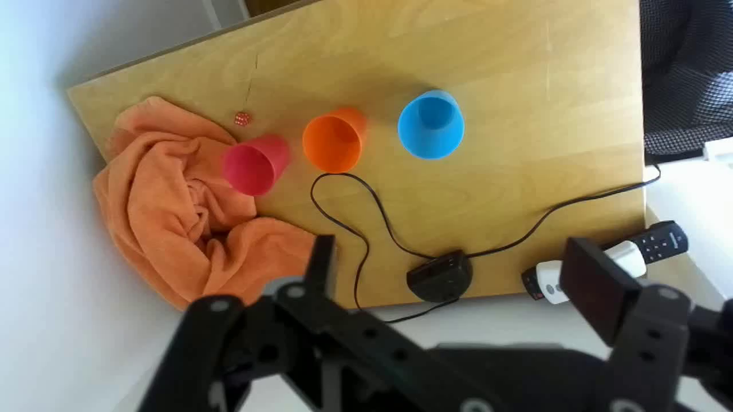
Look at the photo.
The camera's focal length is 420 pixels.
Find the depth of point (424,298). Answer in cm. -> 66.7 cm.
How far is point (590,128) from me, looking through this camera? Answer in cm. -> 52.7 cm.
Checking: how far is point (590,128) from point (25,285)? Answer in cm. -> 83.4 cm.
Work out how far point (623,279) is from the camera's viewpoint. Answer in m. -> 0.126 m.
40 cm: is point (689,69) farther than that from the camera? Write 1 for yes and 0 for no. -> 1
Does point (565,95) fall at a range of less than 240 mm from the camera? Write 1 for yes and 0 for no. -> 0
